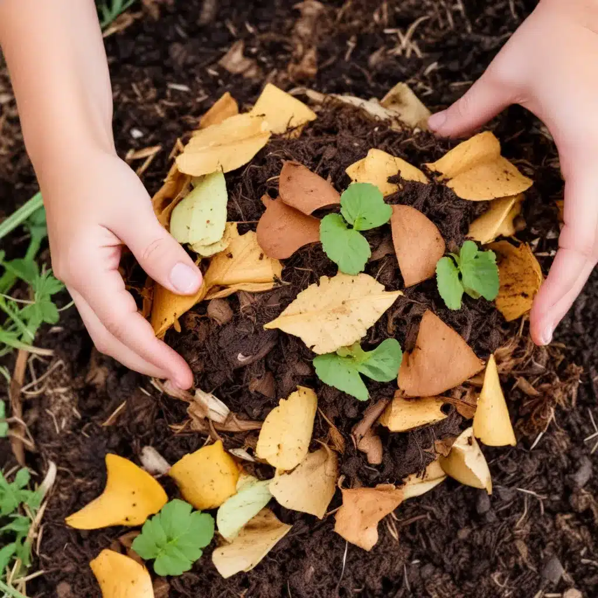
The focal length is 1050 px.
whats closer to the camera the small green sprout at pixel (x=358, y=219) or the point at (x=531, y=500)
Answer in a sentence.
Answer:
That would be the small green sprout at pixel (x=358, y=219).
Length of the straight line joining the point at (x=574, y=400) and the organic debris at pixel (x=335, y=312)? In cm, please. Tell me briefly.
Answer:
roughly 21.5 centimetres
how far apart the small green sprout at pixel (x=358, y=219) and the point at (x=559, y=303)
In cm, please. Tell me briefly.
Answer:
13.8 centimetres or so.
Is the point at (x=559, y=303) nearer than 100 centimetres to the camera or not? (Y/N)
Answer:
Y.
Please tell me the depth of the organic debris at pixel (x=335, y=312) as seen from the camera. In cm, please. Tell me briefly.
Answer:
61.4 centimetres from the camera.
